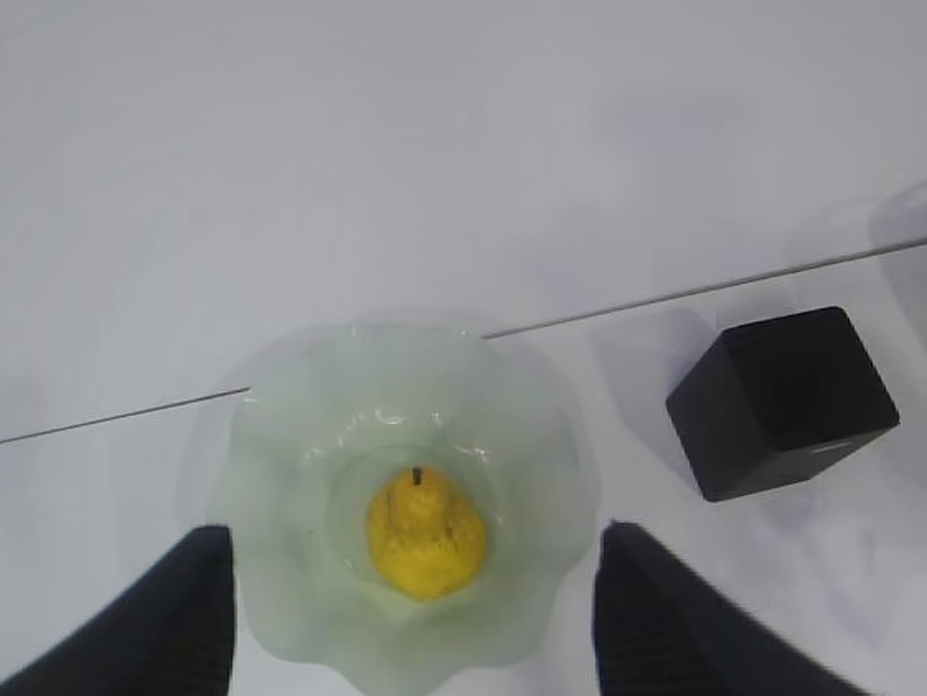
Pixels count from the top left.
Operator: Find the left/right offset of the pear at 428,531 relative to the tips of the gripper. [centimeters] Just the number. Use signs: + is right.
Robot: 1.1
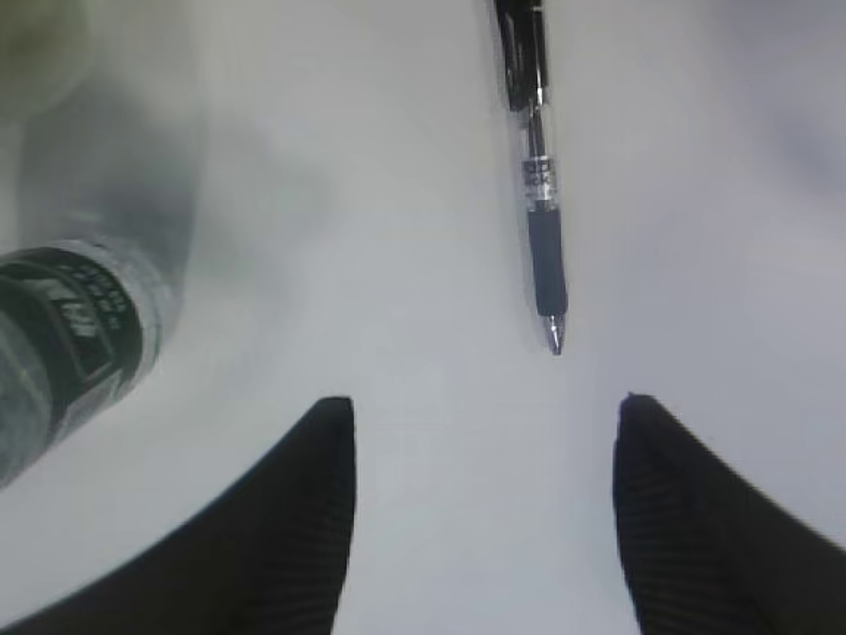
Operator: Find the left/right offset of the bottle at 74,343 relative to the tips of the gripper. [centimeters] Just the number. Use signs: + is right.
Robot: -11.2
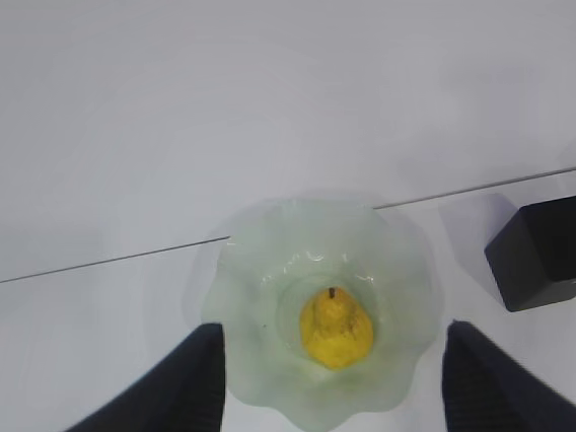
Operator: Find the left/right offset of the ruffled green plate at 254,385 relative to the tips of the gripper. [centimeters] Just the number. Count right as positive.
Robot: -6.7
